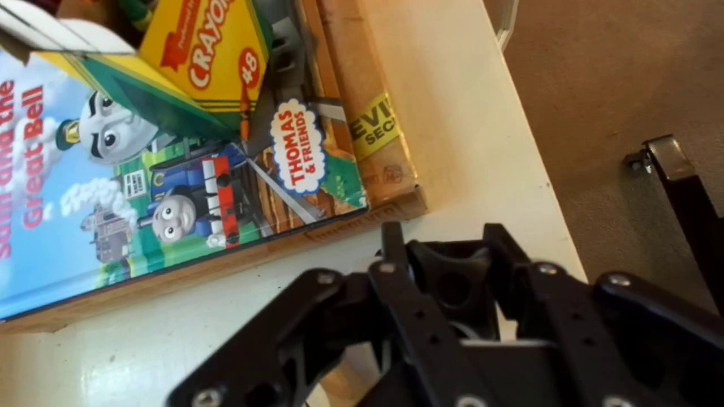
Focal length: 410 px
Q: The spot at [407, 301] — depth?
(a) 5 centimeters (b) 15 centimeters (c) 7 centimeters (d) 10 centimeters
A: (d) 10 centimeters
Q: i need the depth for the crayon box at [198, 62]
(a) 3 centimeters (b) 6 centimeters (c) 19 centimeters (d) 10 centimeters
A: (c) 19 centimeters
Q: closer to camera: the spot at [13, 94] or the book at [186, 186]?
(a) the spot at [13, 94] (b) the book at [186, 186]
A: (b) the book at [186, 186]
